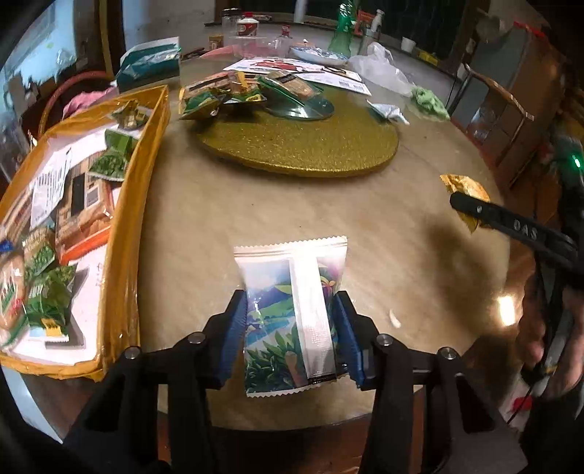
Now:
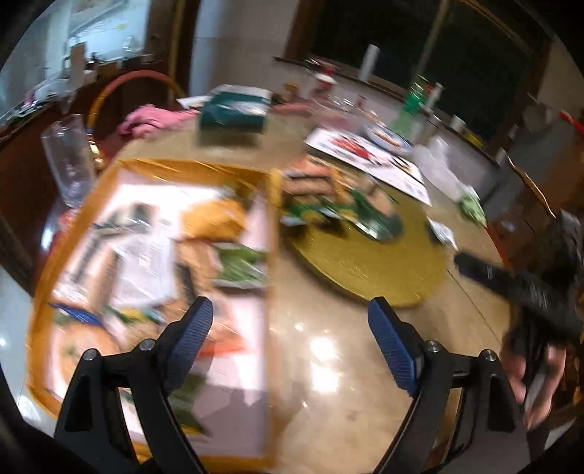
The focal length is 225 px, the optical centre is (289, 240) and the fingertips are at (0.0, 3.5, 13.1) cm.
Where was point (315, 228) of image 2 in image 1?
[223, 121]
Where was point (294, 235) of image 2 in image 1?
[199, 132]
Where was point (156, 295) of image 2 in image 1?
[52, 206]
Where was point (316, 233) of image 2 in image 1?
[222, 125]
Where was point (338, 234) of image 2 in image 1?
[250, 121]
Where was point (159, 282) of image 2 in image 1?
[56, 195]
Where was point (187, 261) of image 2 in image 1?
[82, 173]
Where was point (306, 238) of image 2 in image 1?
[212, 130]
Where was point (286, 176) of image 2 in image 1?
[187, 89]
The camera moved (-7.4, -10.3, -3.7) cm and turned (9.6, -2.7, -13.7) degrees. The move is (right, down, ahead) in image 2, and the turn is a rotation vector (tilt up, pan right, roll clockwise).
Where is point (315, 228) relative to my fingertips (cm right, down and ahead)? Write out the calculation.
Match in image 1: (223, 121)
Lens distortion: too large to triangulate
Depth by eye ≈ 30.5 cm
Right of the camera = (x - centre x) · depth / focal length = (315 - 289) · 30.5 / 225 = 3.5 cm
Down from the camera = (y - centre y) · depth / focal length = (228 - 240) · 30.5 / 225 = -1.6 cm
From the fingertips = (right, down, depth) - fingertips = (3.5, -1.6, 30.5) - (0.0, 3.5, 13.1) = (3.5, -5.1, 17.4) cm
If I closed now, would that point be between the fingertips? no
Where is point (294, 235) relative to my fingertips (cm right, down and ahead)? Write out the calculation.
Match in image 1: (199, 132)
Lens distortion: too large to triangulate
Depth by eye ≈ 28.9 cm
Right of the camera = (x - centre x) · depth / focal length = (294 - 289) · 28.9 / 225 = 0.6 cm
Down from the camera = (y - centre y) · depth / focal length = (235 - 240) · 28.9 / 225 = -0.6 cm
From the fingertips = (right, down, depth) - fingertips = (0.6, -0.6, 28.9) - (0.0, 3.5, 13.1) = (0.6, -4.1, 15.8) cm
If I closed now, would that point be between the fingertips? no
